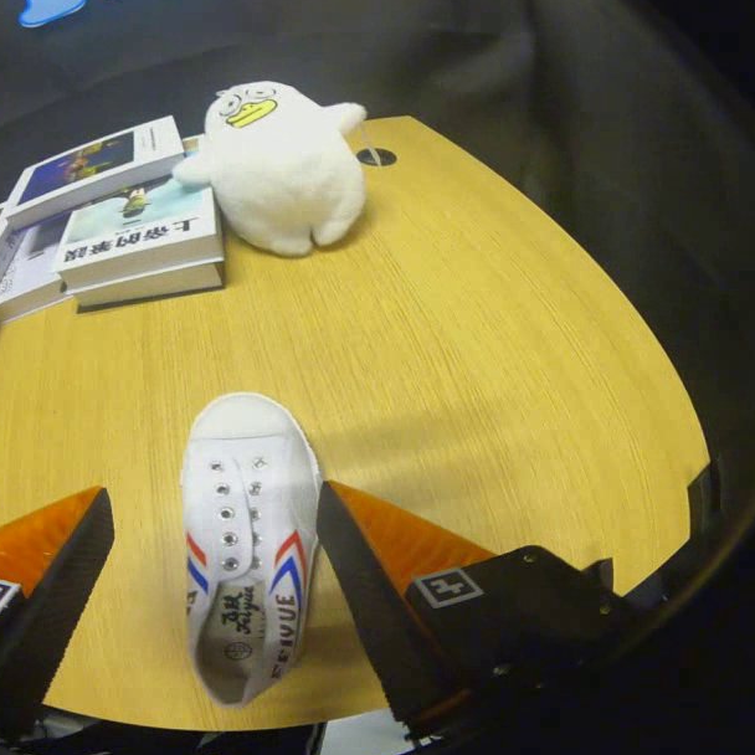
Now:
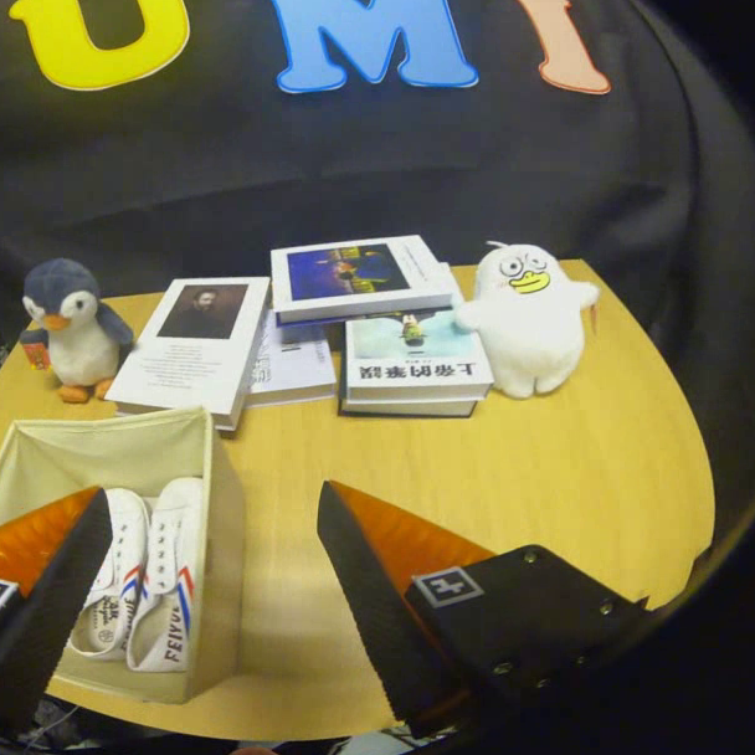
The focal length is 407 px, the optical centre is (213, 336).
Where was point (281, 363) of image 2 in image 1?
[24, 271]
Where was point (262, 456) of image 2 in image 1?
[5, 370]
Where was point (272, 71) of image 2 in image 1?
[15, 15]
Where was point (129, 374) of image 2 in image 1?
out of view
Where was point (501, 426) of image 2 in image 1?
[269, 293]
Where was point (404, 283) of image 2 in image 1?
[130, 159]
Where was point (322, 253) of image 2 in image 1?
[66, 157]
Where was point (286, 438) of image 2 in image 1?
[27, 348]
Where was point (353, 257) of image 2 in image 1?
[93, 152]
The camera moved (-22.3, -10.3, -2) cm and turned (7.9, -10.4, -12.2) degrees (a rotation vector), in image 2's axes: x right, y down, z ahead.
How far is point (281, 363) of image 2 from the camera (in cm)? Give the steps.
In image 1: (24, 271)
Lens distortion: too large to triangulate
Depth ≈ 53.6 cm
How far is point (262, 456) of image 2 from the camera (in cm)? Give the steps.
In image 1: (5, 370)
Lens distortion: too large to triangulate
Depth ≈ 45.9 cm
